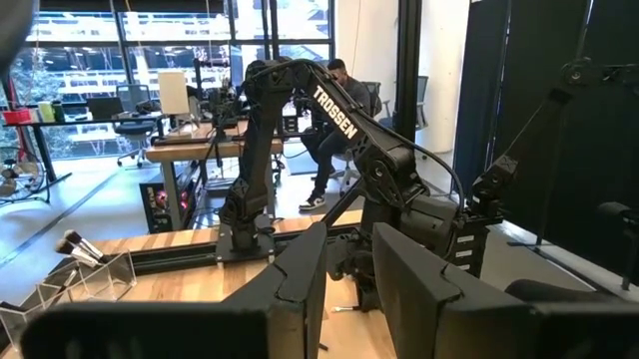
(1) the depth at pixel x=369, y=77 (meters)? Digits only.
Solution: 4.149
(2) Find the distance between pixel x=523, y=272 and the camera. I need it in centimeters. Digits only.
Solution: 198.1
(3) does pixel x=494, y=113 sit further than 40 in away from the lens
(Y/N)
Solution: Y
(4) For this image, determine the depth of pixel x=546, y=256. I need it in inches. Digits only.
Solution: 83.6
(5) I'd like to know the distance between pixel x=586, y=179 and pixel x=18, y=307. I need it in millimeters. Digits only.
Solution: 2545
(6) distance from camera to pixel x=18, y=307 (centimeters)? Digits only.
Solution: 46.3
